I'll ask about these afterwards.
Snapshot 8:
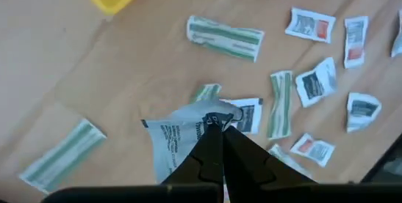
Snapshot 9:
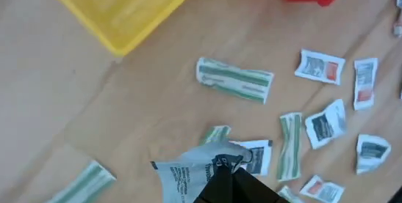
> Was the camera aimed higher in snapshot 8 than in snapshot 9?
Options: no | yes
no
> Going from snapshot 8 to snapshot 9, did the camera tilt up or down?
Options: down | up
up
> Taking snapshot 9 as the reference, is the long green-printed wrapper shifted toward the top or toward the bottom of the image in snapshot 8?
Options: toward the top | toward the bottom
toward the top
